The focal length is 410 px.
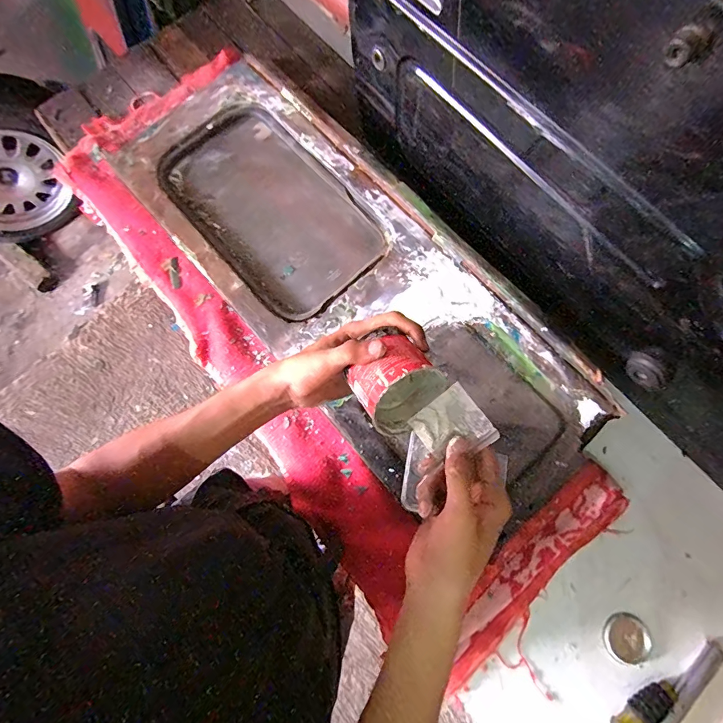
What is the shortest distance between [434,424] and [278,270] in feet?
1.735

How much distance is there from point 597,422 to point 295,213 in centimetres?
64.8

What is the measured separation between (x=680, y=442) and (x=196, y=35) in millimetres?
1323

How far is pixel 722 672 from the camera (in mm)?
616

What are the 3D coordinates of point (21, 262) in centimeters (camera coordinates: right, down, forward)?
(-134.1, -39.2, 160.6)

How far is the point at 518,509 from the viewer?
2.048 ft

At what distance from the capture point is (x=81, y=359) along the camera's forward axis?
1428 millimetres

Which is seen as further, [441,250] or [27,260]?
[27,260]

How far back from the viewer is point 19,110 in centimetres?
127.5

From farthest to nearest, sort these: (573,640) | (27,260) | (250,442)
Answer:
1. (27,260)
2. (250,442)
3. (573,640)

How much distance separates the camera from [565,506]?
646mm

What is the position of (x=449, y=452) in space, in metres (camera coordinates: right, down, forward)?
(0.070, 0.072, 0.325)

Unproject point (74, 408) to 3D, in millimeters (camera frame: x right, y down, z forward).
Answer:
(-978, 160, 1387)

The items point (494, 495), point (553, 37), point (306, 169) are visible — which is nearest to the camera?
point (494, 495)

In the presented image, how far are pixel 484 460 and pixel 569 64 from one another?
0.476 meters

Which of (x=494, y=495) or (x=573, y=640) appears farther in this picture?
(x=573, y=640)

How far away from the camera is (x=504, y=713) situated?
62.0 cm

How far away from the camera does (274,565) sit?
1.646ft

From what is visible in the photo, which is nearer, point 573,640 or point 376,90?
point 573,640

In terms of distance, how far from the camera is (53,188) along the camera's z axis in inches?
59.59

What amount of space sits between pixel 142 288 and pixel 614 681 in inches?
65.26

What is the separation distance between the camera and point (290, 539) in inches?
20.01

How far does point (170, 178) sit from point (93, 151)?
8.57 inches
